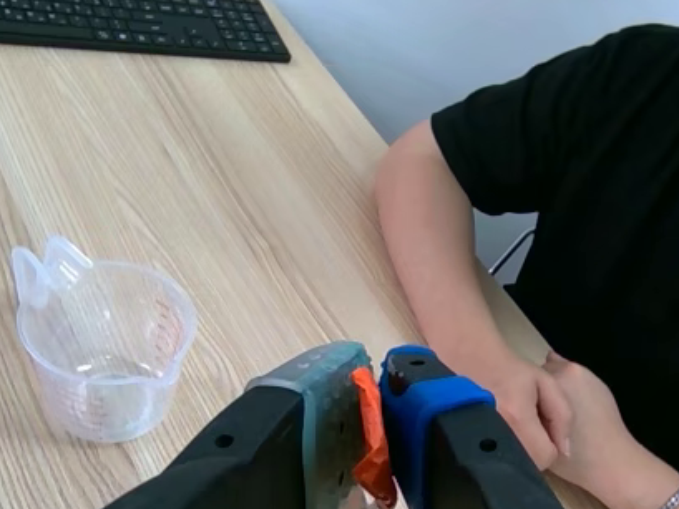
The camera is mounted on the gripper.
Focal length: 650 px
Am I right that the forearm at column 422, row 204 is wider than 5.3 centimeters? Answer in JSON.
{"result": true}
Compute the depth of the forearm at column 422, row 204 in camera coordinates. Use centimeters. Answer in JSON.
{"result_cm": 60.2}
